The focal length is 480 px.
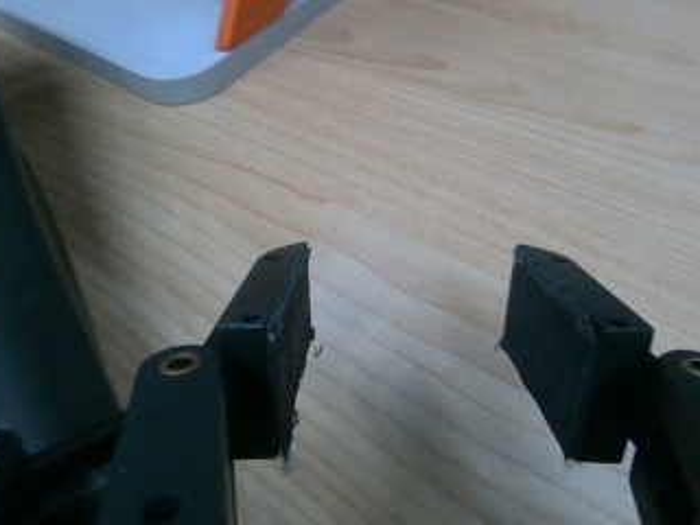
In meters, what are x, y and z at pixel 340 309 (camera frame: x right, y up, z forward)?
(-0.003, -0.014, 0.144)

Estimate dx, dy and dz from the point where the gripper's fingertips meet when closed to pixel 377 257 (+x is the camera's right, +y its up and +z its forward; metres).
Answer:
(-0.003, 0.008, 0.042)

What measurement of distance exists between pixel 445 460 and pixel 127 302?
103mm

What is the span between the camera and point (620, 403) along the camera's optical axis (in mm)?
72

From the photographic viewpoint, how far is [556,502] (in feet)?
0.369

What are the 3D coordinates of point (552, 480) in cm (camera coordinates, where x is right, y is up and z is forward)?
(5.0, -5.4, 11.5)

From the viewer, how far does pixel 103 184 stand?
6.92 inches

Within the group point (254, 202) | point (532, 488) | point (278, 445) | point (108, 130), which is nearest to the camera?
point (278, 445)

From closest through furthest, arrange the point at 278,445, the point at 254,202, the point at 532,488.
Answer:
the point at 278,445, the point at 532,488, the point at 254,202

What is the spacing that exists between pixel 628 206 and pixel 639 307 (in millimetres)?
41

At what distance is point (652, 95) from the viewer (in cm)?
19.9

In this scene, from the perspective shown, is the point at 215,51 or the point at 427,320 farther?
the point at 215,51

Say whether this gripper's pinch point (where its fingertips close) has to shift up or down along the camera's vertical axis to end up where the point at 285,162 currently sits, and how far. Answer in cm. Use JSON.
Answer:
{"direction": "up", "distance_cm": 4.4}

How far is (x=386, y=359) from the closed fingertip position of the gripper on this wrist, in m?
0.031

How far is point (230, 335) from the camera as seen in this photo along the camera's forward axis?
0.234 feet

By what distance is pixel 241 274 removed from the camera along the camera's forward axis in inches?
5.98

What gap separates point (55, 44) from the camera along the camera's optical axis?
0.218 meters

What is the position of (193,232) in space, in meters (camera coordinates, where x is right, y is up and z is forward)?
(-0.053, 0.010, 0.162)

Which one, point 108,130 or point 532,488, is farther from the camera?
point 108,130

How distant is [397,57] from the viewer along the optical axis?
0.217 metres

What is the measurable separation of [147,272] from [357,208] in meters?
0.072

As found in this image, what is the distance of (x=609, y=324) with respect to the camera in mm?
70

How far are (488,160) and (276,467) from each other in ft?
0.421

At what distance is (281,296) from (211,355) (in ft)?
0.052

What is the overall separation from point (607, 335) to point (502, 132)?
0.137 meters

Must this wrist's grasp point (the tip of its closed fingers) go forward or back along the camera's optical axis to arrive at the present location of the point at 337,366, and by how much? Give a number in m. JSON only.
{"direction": "forward", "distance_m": 0.022}

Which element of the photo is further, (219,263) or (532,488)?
(219,263)
